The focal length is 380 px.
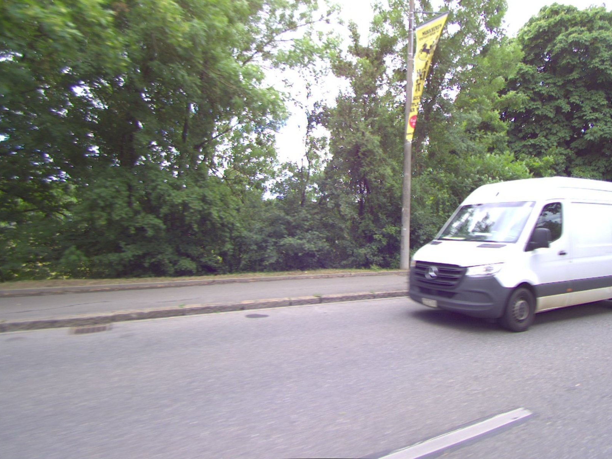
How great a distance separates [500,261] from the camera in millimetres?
6019

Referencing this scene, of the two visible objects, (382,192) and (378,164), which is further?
(382,192)

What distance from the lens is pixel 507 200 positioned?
732 centimetres

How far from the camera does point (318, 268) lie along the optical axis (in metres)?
11.0

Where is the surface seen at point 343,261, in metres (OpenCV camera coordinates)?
(1.34, 1.09, 13.36)

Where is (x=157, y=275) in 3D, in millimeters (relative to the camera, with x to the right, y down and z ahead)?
(-3515, 1054, 9182)

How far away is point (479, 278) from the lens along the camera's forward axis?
637 centimetres

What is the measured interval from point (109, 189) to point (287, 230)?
540 cm

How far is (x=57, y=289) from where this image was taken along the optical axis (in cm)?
770

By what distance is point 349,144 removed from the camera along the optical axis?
11.1 meters

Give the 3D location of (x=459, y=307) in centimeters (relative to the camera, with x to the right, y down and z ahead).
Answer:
(290, 141, 691)

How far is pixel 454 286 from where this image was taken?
6.79m

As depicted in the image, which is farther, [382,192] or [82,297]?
[382,192]

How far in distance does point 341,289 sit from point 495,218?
376 cm

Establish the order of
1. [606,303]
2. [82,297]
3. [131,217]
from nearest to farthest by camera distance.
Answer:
[82,297] < [606,303] < [131,217]

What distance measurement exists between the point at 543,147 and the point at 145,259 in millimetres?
21358

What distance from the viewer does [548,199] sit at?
6.62m

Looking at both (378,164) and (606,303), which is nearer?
(606,303)

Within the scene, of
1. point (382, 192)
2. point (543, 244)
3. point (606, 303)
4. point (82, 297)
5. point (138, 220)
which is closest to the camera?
point (543, 244)

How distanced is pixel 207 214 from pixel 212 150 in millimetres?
7072

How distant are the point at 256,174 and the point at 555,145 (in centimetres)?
1673

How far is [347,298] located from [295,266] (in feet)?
13.2

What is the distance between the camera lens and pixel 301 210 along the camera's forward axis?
11.2 metres
